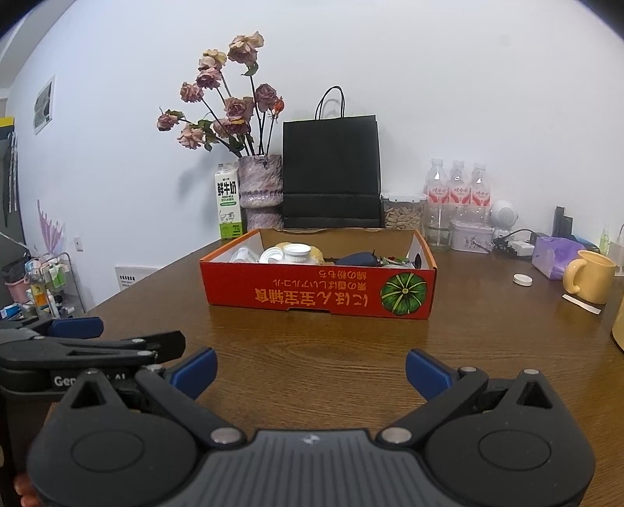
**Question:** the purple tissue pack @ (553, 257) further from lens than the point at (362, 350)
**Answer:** Yes.

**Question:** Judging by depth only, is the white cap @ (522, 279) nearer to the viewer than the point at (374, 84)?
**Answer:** Yes.

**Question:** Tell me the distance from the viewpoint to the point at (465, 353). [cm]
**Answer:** 28.8

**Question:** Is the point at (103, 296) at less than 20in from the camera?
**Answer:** No.

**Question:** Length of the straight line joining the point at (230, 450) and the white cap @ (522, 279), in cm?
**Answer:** 57.1

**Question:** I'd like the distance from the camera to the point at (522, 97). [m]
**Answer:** 0.542

